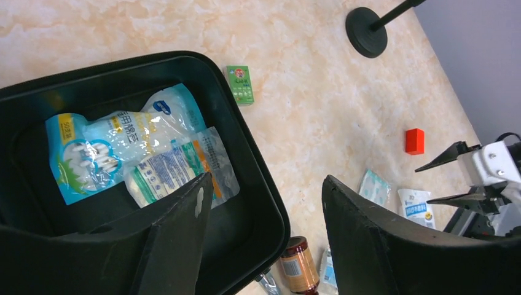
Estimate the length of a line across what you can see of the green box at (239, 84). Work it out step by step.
Actual span ≈ 6.0 cm
Edge pixels: (236, 65), (243, 105)
Span in the image = √((243 - 236)² + (105 - 65)²) = 41 px
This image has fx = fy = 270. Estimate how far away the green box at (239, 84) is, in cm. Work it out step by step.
Depth = focal length × actual span / span in the image = 270 × 6.0 / 41 = 39.5 cm
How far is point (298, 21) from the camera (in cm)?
48.7
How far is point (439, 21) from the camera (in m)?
0.69
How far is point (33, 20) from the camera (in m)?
0.30
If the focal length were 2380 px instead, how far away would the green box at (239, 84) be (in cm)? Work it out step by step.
Depth = focal length × actual span / span in the image = 2380 × 6.0 / 41 = 348.3 cm
